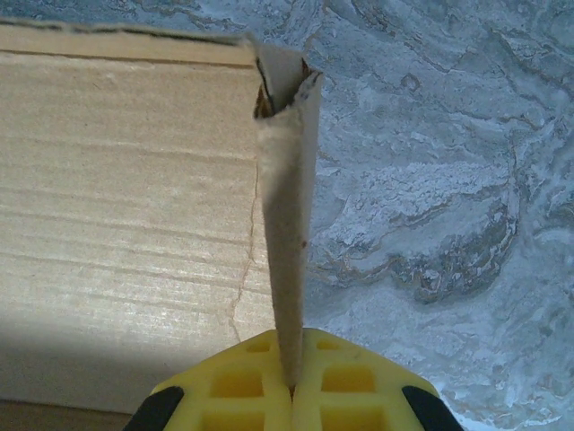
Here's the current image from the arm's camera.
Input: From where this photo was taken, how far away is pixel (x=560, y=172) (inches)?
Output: About 11.1 in.
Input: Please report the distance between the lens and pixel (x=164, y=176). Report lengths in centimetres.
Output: About 16.2 cm.
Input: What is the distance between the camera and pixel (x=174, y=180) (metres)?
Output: About 0.163 m.
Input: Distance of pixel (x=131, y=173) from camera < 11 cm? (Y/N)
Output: N.
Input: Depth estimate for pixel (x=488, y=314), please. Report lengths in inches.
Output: About 10.4 in.
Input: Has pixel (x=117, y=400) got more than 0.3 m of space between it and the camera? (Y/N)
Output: N.
